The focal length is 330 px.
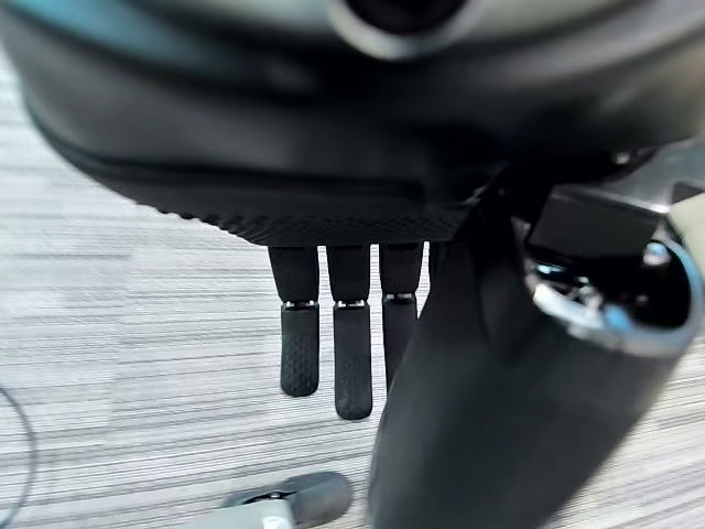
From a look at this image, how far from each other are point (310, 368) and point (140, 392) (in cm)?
51.9

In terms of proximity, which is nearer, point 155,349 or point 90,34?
point 90,34

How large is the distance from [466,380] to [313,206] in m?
0.047

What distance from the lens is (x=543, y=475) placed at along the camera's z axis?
0.218ft

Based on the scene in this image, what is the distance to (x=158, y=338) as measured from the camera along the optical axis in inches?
21.97

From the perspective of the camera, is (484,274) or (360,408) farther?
(360,408)

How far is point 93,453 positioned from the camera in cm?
48.8

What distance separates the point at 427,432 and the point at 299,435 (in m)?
0.521

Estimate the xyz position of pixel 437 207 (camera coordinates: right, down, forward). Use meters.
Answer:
(0.014, -0.014, 0.068)

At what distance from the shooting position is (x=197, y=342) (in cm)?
56.6

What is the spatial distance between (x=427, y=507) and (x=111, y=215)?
2.490 feet

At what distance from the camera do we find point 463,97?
47 mm

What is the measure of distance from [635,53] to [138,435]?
2.151ft

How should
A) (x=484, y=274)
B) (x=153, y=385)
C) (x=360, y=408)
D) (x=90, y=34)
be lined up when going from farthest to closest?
(x=153, y=385)
(x=360, y=408)
(x=484, y=274)
(x=90, y=34)

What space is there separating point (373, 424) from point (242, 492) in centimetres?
21.8

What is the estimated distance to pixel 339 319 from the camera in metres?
0.166

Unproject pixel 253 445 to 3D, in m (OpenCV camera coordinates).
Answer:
(-0.178, 0.262, 0.521)

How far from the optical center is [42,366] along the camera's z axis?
0.517 metres

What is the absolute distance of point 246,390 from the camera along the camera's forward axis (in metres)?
0.550

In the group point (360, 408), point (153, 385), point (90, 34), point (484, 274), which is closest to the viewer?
point (90, 34)

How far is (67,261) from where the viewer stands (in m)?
0.581

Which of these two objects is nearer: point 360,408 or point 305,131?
point 305,131

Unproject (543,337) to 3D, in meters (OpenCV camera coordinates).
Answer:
(0.029, 0.010, 0.056)
